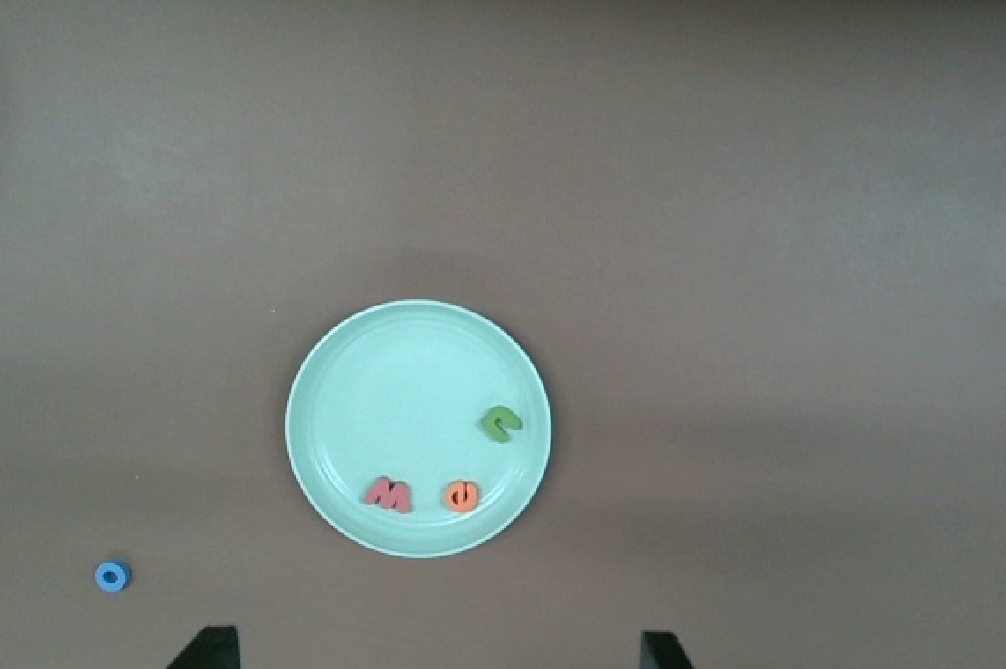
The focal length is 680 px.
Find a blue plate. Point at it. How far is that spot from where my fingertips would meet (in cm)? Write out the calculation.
Where the fingertips would meet: at (445, 646), depth ~ 16.4 cm
Blue plate: at (393, 391), depth ~ 52.3 cm
Ahead = object depth - fingertip depth = 52.3 - 16.4 = 35.9 cm
Right of the fingertips ~ -6.3 cm
Down from the fingertips ~ -6.5 cm
Distance = sqrt(ahead**2 + right**2 + down**2) = sqrt(35.9**2 + (-6.3)**2 + (-6.5)**2) = 37.0 cm
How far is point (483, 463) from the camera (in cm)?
53.4
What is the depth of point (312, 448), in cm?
52.5
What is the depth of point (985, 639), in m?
0.569
